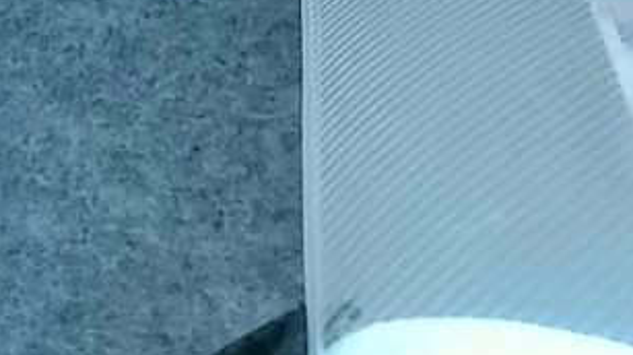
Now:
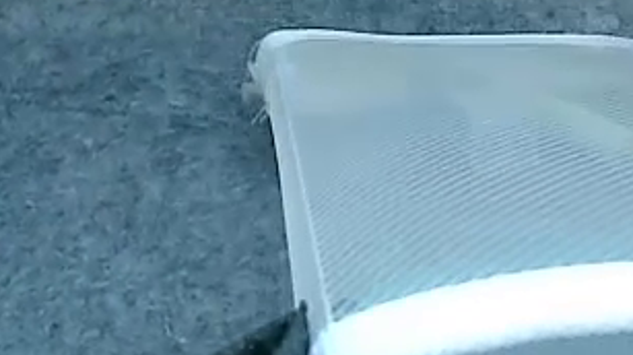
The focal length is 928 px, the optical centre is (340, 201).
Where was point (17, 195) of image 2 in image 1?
out of view
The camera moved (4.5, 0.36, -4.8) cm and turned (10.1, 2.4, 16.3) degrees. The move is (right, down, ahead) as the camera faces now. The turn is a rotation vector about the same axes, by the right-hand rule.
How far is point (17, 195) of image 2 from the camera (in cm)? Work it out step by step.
Same point in image 1: out of view, so can't triangulate
Estimated depth ≈ 31.6 cm
